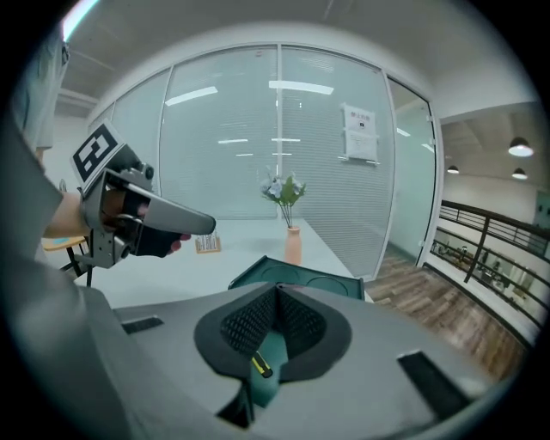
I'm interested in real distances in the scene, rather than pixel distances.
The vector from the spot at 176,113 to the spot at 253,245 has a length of 1347 mm.
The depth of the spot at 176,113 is 798 mm.
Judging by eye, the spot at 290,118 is 859 mm from the camera.
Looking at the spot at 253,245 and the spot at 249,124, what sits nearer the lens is the spot at 253,245.
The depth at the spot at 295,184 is 368 mm.
